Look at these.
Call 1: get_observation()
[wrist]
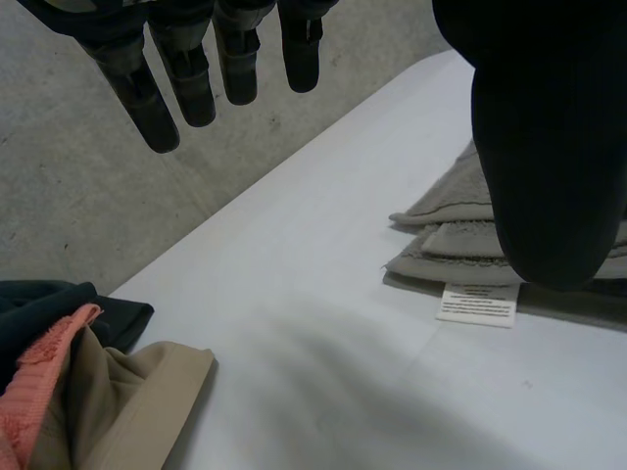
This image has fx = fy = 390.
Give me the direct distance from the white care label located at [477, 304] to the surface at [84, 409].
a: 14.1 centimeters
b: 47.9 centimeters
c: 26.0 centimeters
c: 26.0 centimeters

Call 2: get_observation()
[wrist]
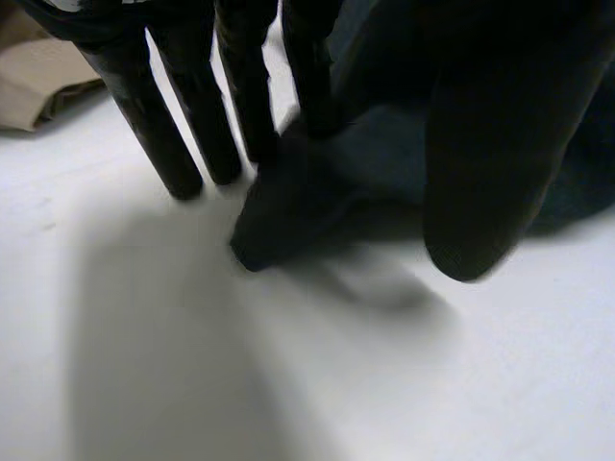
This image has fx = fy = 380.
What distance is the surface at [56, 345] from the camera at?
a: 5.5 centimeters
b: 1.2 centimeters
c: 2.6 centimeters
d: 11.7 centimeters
d: 11.7 centimeters

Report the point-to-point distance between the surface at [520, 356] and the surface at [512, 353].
0.3 centimeters

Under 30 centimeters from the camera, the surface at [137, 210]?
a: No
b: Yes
b: Yes

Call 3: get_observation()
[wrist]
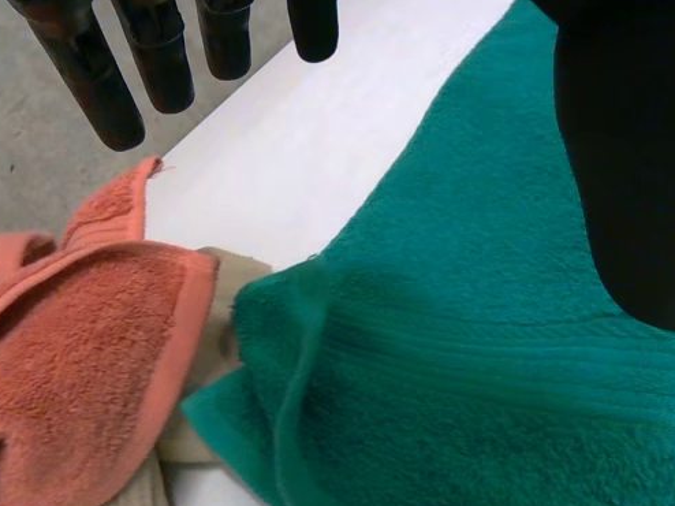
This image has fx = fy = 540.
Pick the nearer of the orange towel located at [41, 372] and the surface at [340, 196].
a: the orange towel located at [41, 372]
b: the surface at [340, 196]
a: the orange towel located at [41, 372]

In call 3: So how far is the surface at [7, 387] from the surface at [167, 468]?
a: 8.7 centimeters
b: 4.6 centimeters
a: 8.7 centimeters

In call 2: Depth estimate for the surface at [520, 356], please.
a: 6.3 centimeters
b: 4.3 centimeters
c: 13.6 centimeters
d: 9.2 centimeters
c: 13.6 centimeters

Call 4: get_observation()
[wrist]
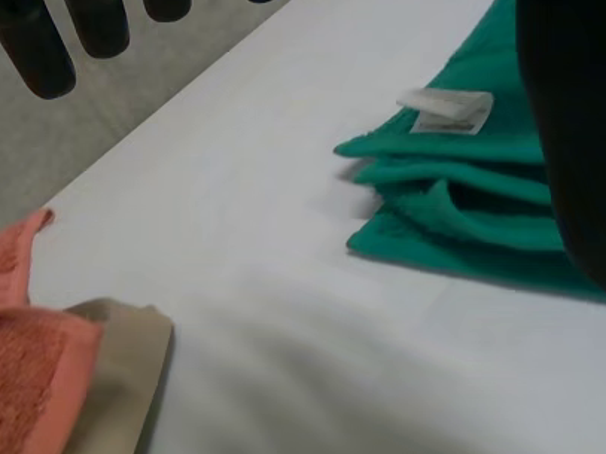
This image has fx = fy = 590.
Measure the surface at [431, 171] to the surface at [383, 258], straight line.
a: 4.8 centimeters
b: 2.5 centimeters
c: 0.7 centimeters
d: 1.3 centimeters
a: 4.8 centimeters

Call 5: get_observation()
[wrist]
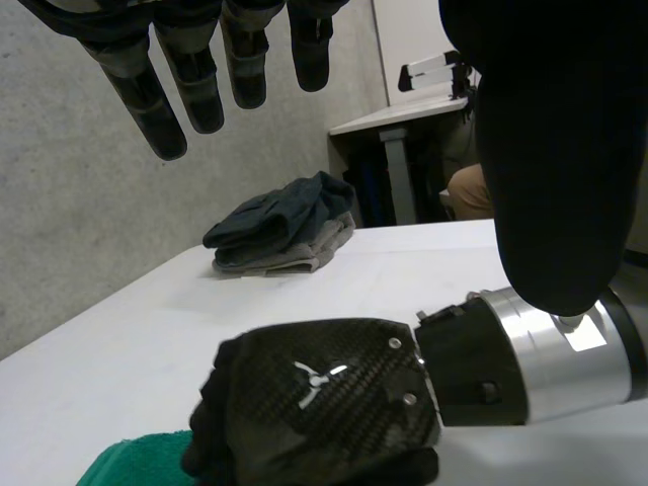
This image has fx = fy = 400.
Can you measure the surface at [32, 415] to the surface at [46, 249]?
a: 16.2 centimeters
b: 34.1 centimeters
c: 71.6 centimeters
b: 34.1 centimeters

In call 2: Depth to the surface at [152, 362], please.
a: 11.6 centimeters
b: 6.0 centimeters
a: 11.6 centimeters

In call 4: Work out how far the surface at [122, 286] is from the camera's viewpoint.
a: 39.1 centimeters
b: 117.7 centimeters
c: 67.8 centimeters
a: 39.1 centimeters

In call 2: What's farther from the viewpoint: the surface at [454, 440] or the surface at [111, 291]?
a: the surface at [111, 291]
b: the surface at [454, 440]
a: the surface at [111, 291]

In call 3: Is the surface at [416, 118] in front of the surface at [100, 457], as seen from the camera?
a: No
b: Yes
a: No

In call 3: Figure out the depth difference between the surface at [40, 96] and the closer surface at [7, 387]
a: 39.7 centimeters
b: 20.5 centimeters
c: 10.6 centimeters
a: 39.7 centimeters

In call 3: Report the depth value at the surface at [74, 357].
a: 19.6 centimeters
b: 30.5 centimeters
a: 19.6 centimeters

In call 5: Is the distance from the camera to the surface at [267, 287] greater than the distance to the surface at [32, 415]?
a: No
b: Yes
b: Yes

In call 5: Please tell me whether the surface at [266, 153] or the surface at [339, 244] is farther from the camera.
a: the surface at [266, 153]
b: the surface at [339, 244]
a: the surface at [266, 153]

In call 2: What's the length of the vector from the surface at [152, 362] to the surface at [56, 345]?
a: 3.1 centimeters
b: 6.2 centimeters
a: 3.1 centimeters

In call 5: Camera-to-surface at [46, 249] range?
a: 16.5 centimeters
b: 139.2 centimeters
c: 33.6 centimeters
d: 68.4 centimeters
d: 68.4 centimeters

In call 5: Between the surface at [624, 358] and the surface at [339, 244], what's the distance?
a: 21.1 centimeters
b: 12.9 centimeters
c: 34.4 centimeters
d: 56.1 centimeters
d: 56.1 centimeters

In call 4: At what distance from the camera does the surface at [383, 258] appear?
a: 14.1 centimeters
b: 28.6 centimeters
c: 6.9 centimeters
b: 28.6 centimeters

